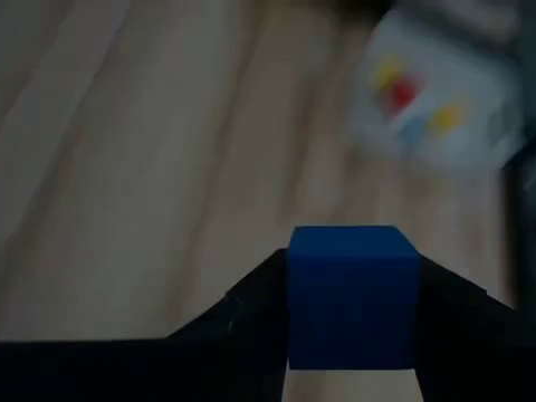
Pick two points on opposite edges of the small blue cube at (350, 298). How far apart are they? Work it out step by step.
Actual size ≈ 3.1 cm
Edge pixels: (288, 298), (417, 298)
Apparent size = 417 - 288 = 129 px
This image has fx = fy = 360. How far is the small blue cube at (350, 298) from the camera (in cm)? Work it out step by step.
Distance from the camera = focal length * actual size / apparent size = 360 * 3.1 / 129 = 8.7 cm
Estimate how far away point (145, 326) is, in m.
0.291
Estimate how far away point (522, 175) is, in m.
0.510
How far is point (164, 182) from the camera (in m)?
0.329
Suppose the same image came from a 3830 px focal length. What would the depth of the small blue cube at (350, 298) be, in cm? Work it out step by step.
Distance from the camera = focal length * actual size / apparent size = 3830 * 3.1 / 129 = 92.0 cm
